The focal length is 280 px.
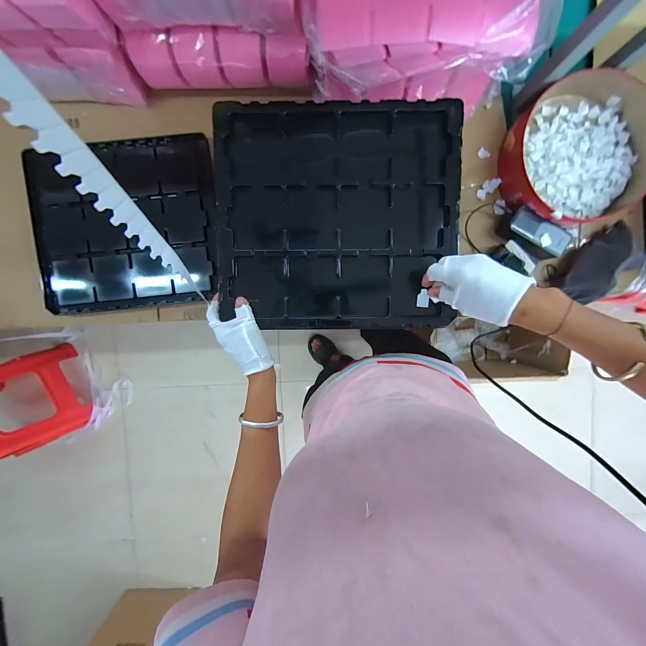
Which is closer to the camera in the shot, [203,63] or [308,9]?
[308,9]

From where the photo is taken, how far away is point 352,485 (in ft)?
0.71

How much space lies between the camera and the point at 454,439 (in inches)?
8.46

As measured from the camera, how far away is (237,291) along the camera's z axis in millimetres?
438

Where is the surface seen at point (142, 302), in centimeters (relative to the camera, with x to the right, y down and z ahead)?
(-39.0, -4.5, 59.6)

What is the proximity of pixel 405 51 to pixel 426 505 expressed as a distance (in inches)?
23.07

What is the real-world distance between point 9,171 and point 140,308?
44.7 cm

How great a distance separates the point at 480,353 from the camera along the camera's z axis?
4.435 ft

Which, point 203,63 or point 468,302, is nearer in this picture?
point 468,302

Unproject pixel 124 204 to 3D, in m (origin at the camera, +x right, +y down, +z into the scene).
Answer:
(-0.204, -0.122, 0.284)

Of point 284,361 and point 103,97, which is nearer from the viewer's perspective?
point 103,97

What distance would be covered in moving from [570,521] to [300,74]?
0.72 m

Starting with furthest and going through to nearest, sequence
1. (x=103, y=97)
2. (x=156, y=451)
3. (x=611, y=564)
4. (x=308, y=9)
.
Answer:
(x=156, y=451) → (x=103, y=97) → (x=308, y=9) → (x=611, y=564)

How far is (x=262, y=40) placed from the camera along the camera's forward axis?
0.47 metres

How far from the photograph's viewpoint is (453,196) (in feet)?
1.37

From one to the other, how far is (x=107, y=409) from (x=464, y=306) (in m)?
1.64

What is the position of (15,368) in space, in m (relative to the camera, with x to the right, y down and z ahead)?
(-1.188, 0.175, 1.067)

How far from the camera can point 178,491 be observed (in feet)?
4.40

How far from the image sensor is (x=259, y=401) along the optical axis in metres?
0.42

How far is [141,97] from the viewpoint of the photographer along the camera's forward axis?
1.846 ft

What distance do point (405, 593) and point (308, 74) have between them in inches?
28.26

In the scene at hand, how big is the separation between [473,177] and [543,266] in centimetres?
25.4

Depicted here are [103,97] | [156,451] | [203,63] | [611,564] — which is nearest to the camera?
[611,564]
